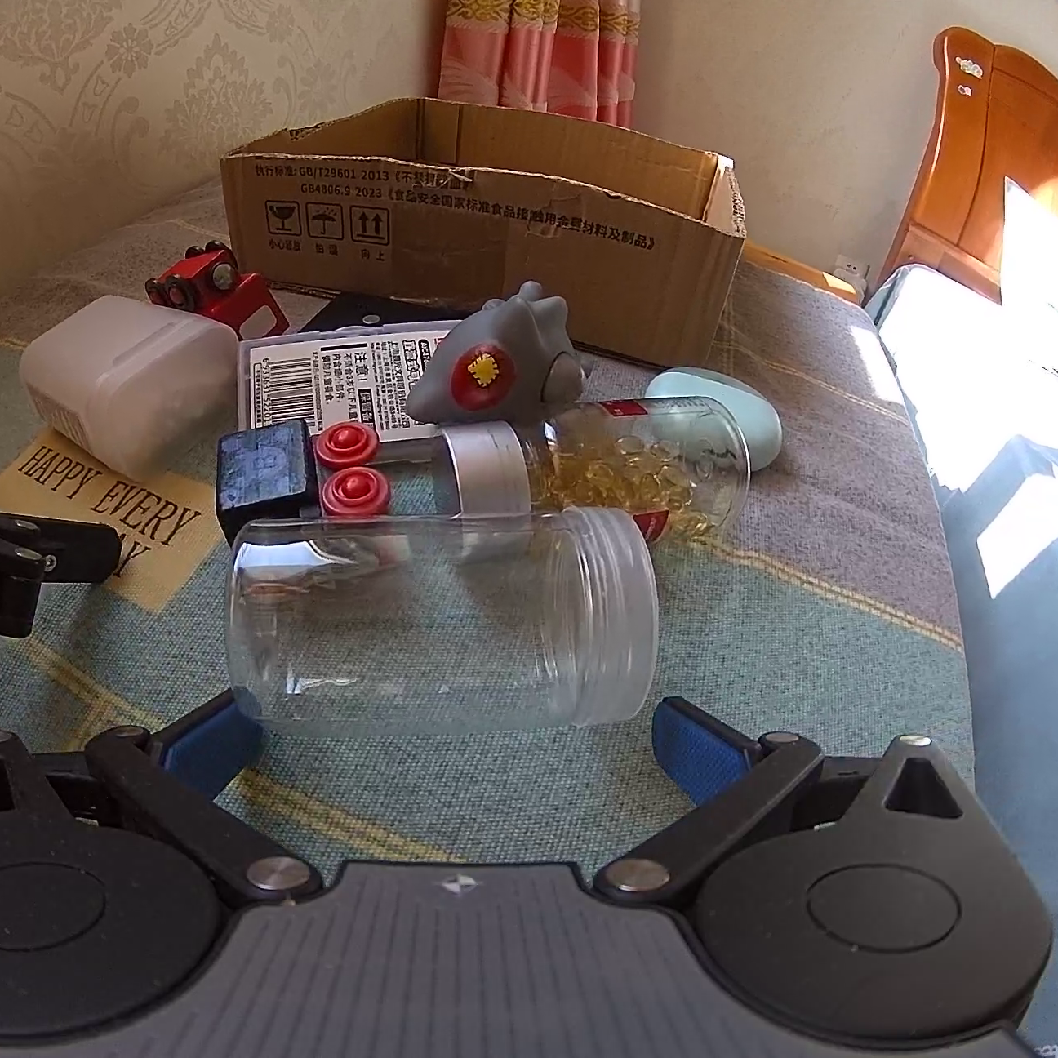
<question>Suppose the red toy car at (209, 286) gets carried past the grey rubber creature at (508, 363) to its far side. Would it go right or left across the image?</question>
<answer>right</answer>
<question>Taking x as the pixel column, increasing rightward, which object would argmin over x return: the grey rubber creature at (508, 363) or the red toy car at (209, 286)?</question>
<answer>the red toy car</answer>
